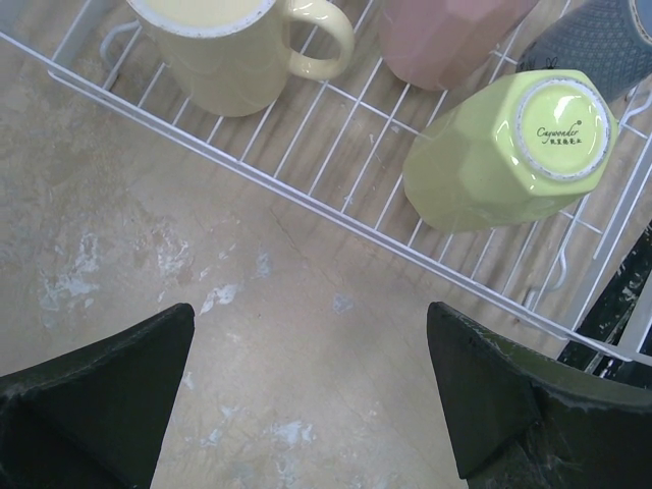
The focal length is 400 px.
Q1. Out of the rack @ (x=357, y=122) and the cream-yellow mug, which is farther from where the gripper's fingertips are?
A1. the rack

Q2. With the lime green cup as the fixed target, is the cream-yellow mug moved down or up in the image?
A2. down

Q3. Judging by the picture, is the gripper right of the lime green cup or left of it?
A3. left

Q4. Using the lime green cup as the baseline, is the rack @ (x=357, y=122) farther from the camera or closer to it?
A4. farther

